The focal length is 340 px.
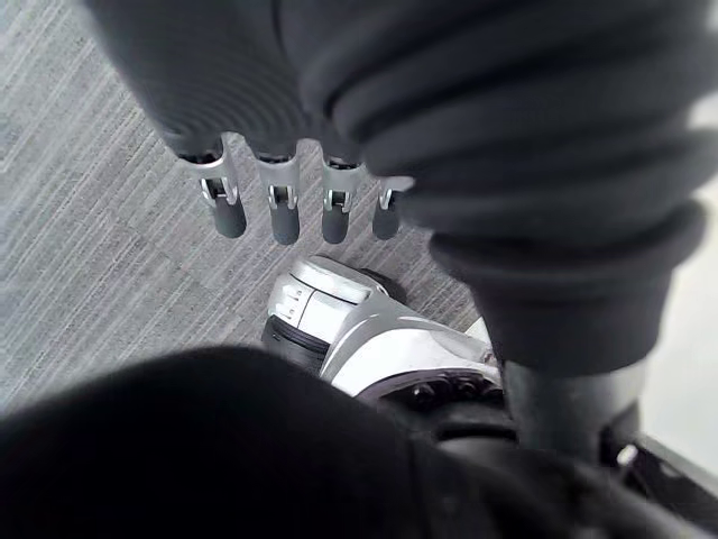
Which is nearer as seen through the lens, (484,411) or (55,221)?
(484,411)

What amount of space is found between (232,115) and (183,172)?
0.551m

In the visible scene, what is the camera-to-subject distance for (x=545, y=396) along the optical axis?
0.253ft

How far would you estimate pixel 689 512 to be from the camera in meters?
0.084

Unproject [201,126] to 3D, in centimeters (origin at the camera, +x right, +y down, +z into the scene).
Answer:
(-4.6, -4.2, 9.4)

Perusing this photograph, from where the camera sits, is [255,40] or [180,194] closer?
[255,40]

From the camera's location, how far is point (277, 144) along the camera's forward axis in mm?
104

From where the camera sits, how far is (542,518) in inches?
2.31

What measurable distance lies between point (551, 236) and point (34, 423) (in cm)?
7.9

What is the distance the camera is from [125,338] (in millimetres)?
606

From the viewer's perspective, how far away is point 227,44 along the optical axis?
0.221ft

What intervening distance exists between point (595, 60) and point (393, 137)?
0.109 ft

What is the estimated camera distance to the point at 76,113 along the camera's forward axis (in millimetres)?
532

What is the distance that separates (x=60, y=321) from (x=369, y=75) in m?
0.770

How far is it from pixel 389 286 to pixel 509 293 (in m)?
0.551

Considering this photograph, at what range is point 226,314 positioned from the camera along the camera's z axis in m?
0.608

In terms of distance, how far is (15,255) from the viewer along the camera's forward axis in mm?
570

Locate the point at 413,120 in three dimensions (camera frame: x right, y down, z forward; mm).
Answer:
(8, -28, 60)

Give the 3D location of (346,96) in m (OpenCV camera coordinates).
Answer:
(-0.004, -0.035, 0.065)

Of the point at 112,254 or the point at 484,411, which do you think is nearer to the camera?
the point at 484,411

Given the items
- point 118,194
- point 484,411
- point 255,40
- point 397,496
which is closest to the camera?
point 397,496

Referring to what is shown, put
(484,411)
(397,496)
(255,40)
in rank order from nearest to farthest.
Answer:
(397,496) → (255,40) → (484,411)

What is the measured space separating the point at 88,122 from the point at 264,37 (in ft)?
2.168
